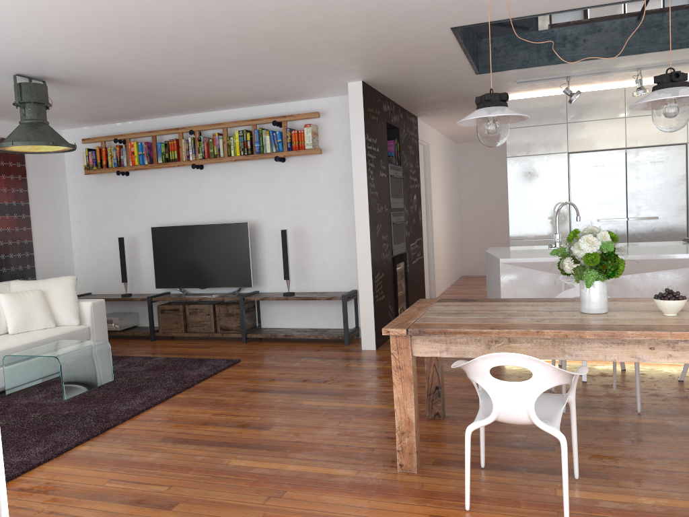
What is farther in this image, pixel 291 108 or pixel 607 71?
pixel 291 108

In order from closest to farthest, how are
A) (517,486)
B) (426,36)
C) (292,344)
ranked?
(517,486), (426,36), (292,344)

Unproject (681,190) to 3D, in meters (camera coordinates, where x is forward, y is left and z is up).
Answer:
(6.07, -3.43, 0.69)

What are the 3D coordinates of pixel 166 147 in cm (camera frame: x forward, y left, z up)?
(662, 197, 123)

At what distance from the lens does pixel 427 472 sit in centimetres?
297

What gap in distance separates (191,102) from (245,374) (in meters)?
2.84

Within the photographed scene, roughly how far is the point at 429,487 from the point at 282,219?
161 inches

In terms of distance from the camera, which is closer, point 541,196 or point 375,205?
point 375,205

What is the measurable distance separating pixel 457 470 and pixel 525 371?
189 cm

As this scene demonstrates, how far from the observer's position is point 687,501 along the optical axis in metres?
2.55

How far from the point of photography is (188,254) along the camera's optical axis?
6.63 meters

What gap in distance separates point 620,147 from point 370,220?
9.22 ft

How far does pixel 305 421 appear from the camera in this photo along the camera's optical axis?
3791 mm

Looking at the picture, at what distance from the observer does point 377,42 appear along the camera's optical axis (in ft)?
13.9

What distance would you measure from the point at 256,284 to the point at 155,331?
1.26m

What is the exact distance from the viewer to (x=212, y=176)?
262 inches

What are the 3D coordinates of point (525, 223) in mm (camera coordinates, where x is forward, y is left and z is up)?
(6570, -1989, 382)

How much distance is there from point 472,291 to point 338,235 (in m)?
3.72

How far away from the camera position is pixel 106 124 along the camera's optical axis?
7029 millimetres

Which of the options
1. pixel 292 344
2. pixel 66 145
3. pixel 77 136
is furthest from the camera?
pixel 77 136

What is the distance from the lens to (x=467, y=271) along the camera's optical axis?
1138cm

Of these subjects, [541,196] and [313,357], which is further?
[541,196]

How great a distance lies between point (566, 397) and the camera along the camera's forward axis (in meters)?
2.67
